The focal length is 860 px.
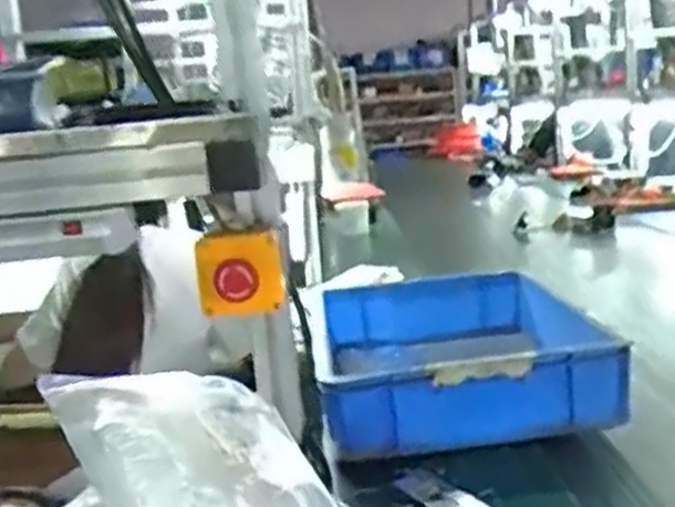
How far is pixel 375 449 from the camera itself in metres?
1.169

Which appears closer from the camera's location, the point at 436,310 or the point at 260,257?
the point at 260,257

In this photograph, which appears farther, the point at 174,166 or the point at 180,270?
the point at 180,270

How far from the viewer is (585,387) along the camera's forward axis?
45.25 inches

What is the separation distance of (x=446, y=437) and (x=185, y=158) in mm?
666

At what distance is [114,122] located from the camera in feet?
2.107

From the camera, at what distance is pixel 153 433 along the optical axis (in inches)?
27.21

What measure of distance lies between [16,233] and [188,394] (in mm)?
195

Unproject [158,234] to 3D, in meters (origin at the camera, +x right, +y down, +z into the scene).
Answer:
(-0.348, -0.038, 1.695)

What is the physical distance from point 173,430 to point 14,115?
27.7 centimetres

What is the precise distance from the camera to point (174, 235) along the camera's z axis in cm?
171.9

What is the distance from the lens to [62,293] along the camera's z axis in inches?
64.69

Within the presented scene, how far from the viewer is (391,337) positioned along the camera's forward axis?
5.575 feet

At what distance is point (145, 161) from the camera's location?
63.8 centimetres

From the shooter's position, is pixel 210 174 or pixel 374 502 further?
pixel 374 502

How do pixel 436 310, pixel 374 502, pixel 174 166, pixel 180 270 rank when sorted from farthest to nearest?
1. pixel 436 310
2. pixel 180 270
3. pixel 374 502
4. pixel 174 166

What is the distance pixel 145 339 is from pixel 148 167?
997mm

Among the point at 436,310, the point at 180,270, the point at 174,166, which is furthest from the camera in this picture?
the point at 436,310

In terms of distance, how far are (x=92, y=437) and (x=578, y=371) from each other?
2.255 ft

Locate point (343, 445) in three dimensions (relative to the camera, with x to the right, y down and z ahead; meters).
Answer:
(0.008, 0.259, 1.163)

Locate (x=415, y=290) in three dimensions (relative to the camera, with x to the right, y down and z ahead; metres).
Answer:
(0.158, 0.075, 1.739)

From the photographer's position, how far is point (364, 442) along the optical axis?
1166 mm
